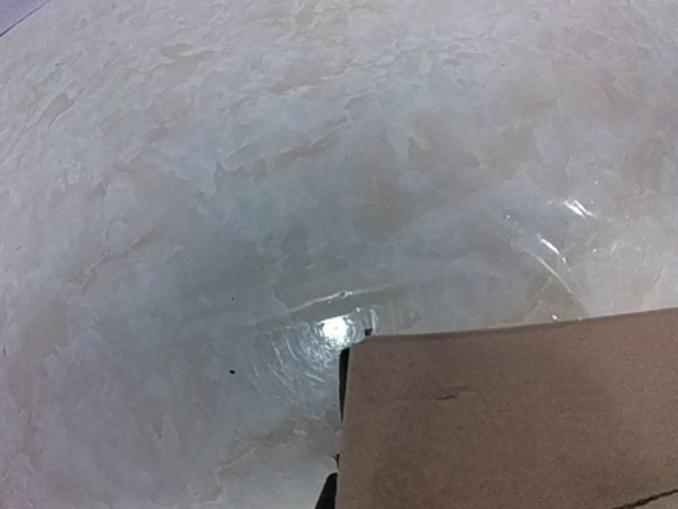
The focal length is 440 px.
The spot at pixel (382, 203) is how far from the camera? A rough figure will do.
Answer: 9 inches.
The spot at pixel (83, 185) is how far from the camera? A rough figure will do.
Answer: 10 inches.
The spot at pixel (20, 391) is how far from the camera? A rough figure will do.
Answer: 9 inches.
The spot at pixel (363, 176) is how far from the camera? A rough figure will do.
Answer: 9 inches.
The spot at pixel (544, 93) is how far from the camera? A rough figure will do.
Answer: 9 inches.
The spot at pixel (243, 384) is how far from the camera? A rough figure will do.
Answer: 8 inches.
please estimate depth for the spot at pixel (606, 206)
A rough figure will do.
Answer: 8 inches.
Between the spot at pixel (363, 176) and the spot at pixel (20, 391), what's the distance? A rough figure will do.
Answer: 10 inches.
